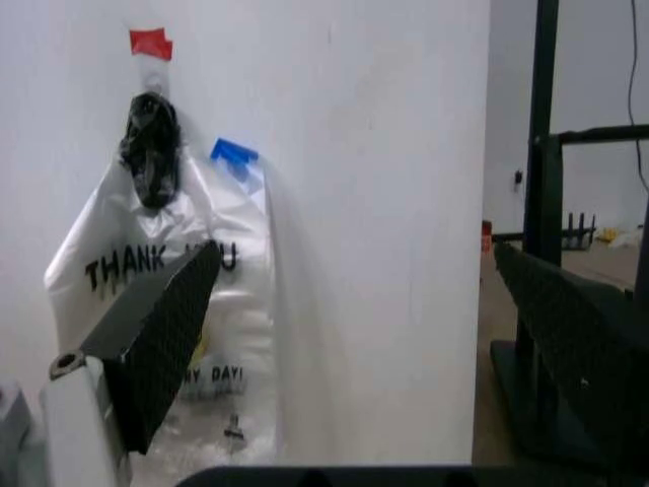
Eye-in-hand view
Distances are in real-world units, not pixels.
point-to-point distance the spot at x=417, y=131–the spot at x=117, y=25: 45.3 centimetres
the spot at x=78, y=94 distance to camera: 47.7 centimetres
camera-to-wall located at x=385, y=151 distance: 50.7 centimetres
